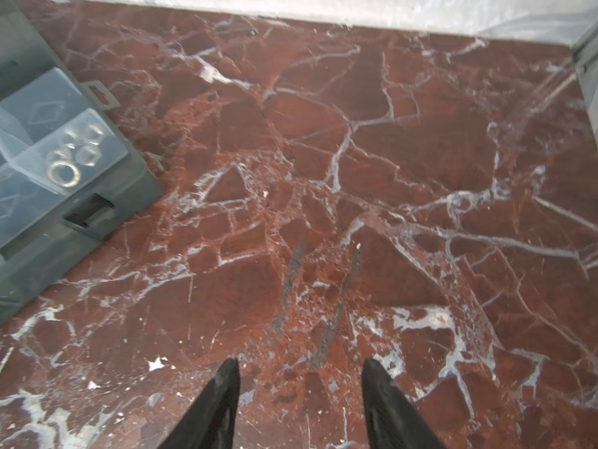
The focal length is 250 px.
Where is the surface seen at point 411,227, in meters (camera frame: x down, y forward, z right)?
(0.003, 0.244, 0.108)

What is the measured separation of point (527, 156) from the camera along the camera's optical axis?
0.271 metres

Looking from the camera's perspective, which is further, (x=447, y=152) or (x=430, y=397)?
(x=447, y=152)

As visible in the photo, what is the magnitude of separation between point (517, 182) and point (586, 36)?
0.239 metres

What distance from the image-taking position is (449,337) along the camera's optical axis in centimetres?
21.3

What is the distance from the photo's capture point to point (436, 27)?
1.142 feet

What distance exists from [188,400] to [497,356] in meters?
0.252

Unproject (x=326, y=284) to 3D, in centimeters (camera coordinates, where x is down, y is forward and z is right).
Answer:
(5.1, 22.6, 2.4)

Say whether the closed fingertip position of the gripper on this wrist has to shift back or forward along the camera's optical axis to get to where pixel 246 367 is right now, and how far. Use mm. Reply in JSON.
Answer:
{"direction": "forward", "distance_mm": 110}

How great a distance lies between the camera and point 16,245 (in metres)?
0.234

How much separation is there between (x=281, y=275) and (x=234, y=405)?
0.470 ft

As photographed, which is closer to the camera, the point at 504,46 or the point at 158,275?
the point at 158,275

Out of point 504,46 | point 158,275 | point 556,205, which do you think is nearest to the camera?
point 158,275

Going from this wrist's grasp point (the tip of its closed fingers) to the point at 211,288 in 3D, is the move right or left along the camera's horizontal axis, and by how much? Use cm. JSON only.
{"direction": "left", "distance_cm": 7.6}

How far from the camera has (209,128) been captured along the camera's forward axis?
0.280m

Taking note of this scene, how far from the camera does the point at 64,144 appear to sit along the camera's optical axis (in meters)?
0.212

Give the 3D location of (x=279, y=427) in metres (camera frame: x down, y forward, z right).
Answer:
(0.145, 0.191, -0.015)

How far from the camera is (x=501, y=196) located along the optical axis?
255 millimetres

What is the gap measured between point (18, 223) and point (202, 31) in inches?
11.21

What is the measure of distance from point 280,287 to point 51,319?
199 millimetres

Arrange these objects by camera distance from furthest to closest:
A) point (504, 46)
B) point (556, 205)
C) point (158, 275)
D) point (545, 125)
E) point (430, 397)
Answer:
point (504, 46) > point (545, 125) > point (556, 205) > point (158, 275) > point (430, 397)

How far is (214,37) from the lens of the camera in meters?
0.326

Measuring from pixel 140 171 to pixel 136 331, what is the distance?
0.126 meters

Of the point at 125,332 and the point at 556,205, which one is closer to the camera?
the point at 125,332

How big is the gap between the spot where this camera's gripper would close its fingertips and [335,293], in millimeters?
134

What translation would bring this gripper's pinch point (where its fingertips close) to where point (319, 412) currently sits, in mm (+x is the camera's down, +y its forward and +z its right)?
(85, 100, 18)

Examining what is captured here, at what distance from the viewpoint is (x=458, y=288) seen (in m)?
0.226
